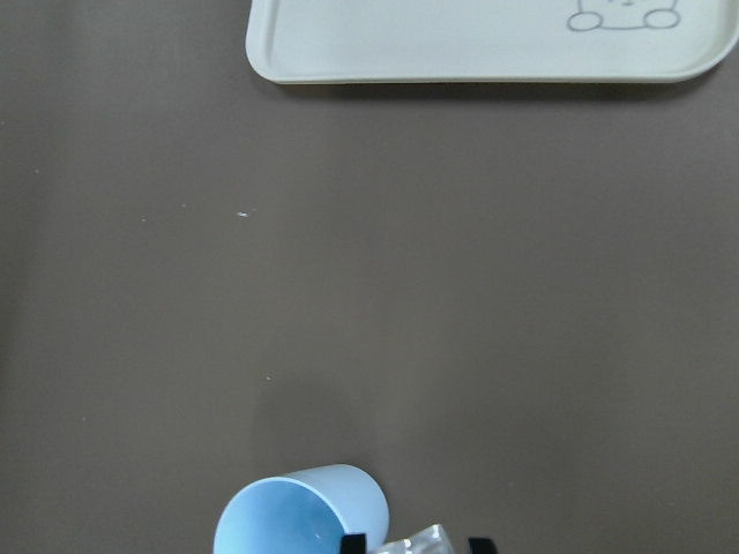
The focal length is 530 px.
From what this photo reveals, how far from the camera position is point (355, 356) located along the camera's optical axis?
32.0cm

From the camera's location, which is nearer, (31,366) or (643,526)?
(643,526)

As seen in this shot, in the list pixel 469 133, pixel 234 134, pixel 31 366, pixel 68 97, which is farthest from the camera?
pixel 68 97

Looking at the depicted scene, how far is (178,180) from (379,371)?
20.4cm

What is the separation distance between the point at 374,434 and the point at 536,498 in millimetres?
92

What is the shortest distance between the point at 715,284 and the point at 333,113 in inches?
9.43

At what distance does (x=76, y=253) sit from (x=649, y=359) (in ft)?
1.302

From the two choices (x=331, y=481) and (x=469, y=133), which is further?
(x=469, y=133)

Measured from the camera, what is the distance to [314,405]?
0.324 m

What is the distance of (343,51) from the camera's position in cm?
34.9

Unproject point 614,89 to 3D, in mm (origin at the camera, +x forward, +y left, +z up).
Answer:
(291, -133, 101)

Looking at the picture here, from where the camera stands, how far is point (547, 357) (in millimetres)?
283

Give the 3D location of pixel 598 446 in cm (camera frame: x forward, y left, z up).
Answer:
(26.9, -11.5, -8.6)

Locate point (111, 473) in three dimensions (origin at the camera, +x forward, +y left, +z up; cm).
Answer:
(36.9, 18.0, -13.8)

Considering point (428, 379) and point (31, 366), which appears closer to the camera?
point (428, 379)

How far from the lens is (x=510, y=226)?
0.299 meters

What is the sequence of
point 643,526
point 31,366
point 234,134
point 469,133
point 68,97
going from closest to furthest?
1. point 643,526
2. point 469,133
3. point 234,134
4. point 31,366
5. point 68,97

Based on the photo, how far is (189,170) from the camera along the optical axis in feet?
1.259

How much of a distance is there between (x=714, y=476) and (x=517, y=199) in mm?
166

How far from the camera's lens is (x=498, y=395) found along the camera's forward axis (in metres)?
0.289

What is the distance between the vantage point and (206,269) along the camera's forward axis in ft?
1.203

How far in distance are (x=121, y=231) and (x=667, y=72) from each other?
369 millimetres

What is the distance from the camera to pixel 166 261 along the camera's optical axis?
1.243 feet
